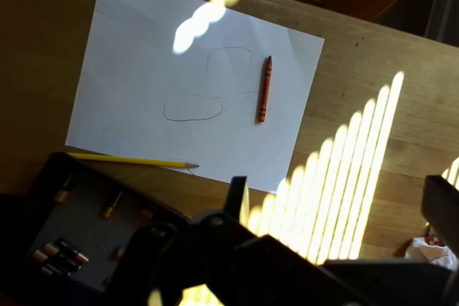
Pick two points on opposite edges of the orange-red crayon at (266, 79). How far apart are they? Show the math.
Actual size ≈ 8.7 cm
Edge pixels: (260, 122), (270, 55)
Size in the image = √((270 - 260)² + (122 - 55)²) = 68 px
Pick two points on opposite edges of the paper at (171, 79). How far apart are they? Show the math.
Actual size ≈ 28.1 cm
Edge pixels: (84, 59), (303, 110)
Size in the image = √((303 - 84)² + (110 - 59)²) = 225 px
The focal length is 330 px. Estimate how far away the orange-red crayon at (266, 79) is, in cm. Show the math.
Distance from the camera = focal length × actual size / size in the image = 330 × 8.7 / 68 = 42.2 cm
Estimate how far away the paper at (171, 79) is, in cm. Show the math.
Distance from the camera = focal length × actual size / size in the image = 330 × 28.1 / 225 = 41.2 cm
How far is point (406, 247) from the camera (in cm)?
49.8
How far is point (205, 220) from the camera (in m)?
0.115
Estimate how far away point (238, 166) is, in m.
0.439
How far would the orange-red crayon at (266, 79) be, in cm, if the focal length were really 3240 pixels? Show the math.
Distance from the camera = focal length × actual size / size in the image = 3240 × 8.7 / 68 = 414.5 cm
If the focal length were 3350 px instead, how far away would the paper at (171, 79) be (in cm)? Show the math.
Distance from the camera = focal length × actual size / size in the image = 3350 × 28.1 / 225 = 418.4 cm
